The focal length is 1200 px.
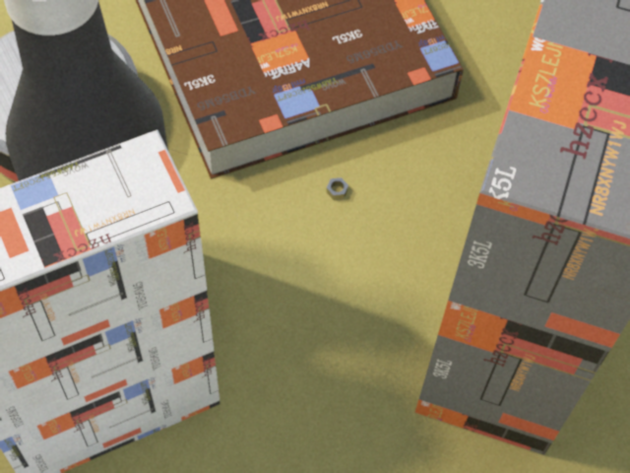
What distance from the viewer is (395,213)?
1.976ft

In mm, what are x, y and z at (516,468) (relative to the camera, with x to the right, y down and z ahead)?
(91, 104, 541)

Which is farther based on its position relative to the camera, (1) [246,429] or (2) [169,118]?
(2) [169,118]

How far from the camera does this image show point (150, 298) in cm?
43.0

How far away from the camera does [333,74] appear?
0.609 metres

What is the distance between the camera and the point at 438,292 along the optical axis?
0.582m

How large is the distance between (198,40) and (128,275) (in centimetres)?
23.7

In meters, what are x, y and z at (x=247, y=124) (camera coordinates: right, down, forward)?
(-0.033, -0.055, 0.593)

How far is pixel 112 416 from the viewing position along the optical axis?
0.506 m

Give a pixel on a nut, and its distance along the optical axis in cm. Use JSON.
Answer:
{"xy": [337, 183], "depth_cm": 60.7}

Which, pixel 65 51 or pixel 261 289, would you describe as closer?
pixel 65 51

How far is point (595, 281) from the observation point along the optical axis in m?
0.399

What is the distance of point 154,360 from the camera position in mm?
477

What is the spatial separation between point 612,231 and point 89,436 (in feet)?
0.822

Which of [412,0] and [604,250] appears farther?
[412,0]

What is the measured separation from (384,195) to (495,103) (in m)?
0.083

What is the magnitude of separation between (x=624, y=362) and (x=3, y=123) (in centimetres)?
31.8

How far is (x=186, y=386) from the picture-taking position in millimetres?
515
